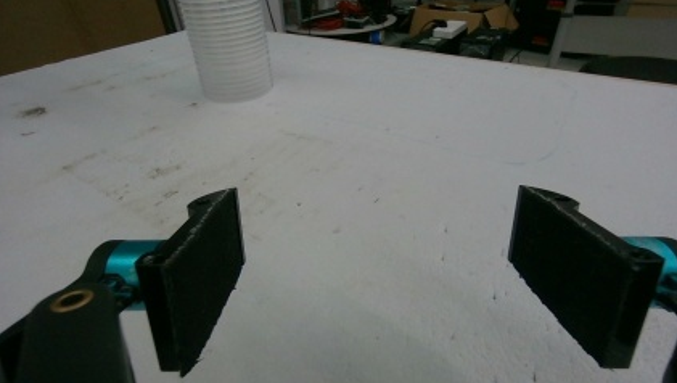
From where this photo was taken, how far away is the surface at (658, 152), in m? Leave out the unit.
0.226
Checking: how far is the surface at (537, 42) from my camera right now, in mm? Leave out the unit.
2218
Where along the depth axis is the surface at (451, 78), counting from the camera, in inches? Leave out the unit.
13.8
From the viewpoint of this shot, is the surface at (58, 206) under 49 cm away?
yes
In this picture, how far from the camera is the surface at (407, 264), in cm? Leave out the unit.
16.4
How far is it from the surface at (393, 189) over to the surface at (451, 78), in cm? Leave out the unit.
19.7
